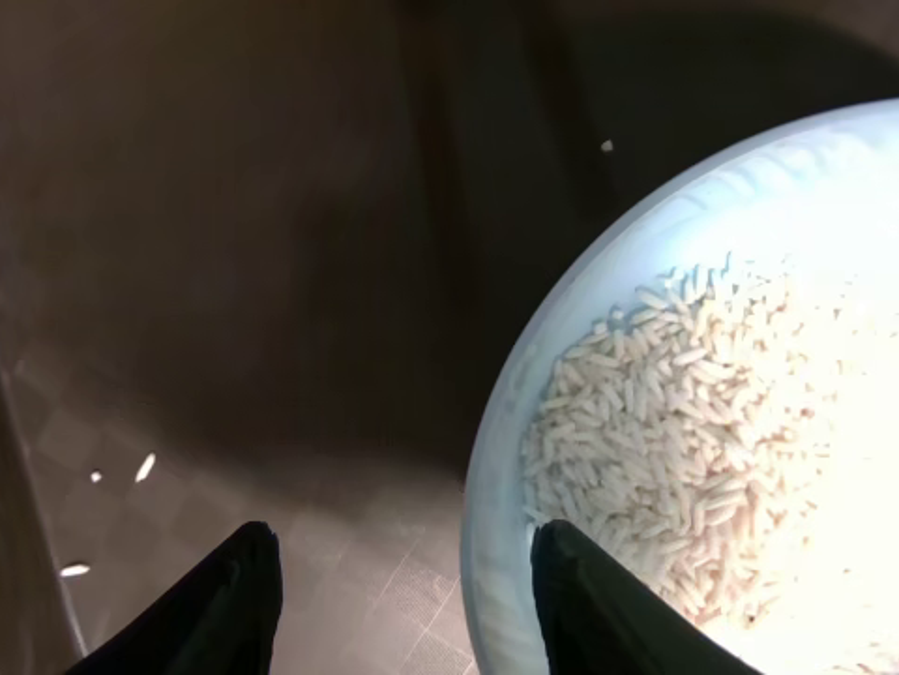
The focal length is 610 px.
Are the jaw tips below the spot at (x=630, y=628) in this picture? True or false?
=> False.
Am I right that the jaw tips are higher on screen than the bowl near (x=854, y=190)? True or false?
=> False.
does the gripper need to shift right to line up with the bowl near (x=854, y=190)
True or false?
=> true
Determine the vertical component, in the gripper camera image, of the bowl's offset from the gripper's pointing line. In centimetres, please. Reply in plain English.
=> Just 4.7 cm up.
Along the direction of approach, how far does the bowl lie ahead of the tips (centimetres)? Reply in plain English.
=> 4.5 cm in the pointing direction.
